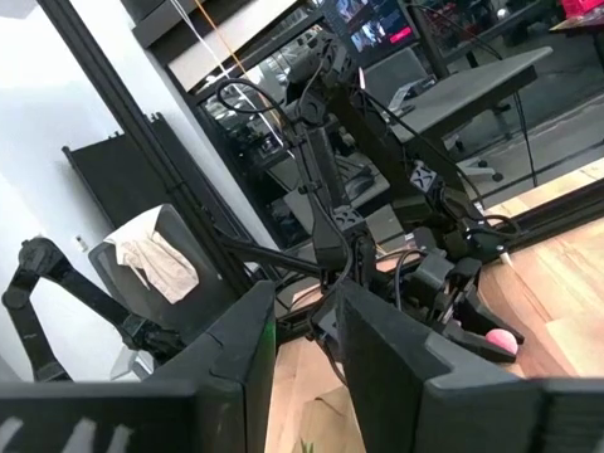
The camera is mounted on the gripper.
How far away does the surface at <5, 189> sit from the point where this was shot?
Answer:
2.68 m
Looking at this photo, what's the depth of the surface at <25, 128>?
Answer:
2.91 m
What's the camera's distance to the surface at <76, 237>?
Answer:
2.95 m
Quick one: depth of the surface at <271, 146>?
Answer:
3.55 m
